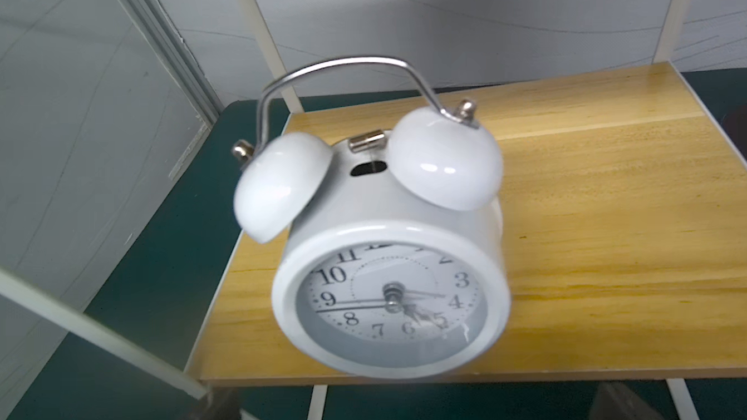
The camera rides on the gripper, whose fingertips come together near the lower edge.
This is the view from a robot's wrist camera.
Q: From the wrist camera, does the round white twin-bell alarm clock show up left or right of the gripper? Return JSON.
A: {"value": "left"}
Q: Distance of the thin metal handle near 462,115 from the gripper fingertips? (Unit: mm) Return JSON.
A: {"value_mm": 77}
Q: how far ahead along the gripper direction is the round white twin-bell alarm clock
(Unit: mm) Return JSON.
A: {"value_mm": 40}
